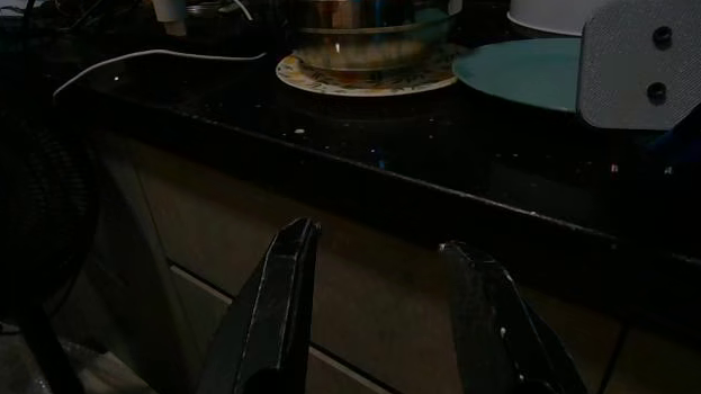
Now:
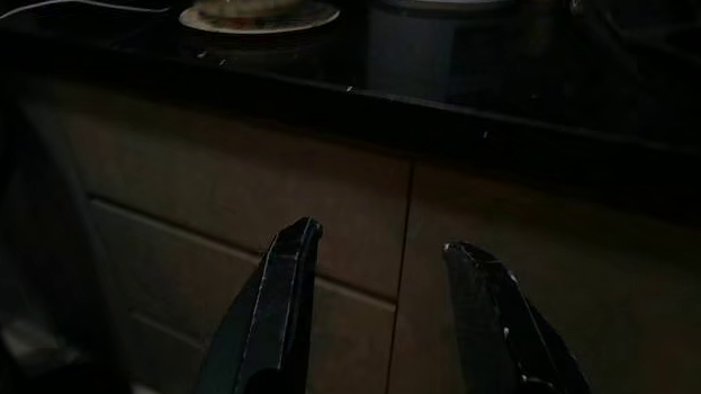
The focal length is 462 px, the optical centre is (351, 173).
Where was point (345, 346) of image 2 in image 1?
out of view
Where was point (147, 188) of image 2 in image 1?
[230, 272]
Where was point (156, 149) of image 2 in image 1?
[241, 232]
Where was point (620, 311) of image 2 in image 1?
out of view
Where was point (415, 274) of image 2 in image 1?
out of view
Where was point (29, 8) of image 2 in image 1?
[116, 59]
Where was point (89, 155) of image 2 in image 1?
[170, 225]
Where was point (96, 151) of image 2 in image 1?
[177, 221]
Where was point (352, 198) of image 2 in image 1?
hidden
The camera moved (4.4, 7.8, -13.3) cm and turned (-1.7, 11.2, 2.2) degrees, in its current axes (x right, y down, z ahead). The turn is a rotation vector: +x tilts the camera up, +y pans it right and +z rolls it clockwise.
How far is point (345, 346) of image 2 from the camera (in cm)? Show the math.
Match in image 1: out of view, so can't triangulate
Depth ≈ 54.9 cm
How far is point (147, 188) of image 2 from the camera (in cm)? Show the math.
Match in image 1: (230, 272)
Lens distortion: small
With the camera's turn undone = (230, 272) rotated by (1.7, -11.2, -2.2) degrees = (132, 271)
Shift in y = 271 - 188 = 83 px
Pixels from centre = 271 - 173 = 98 px
Depth = (focal length × move down - pixels from centre × move ahead) / shift = (462 × 7.8 - 98 × (-13.3)) / 83 = (3603.6 - (-1303.4)) / 83 = 4907 / 83 = 59.1 cm
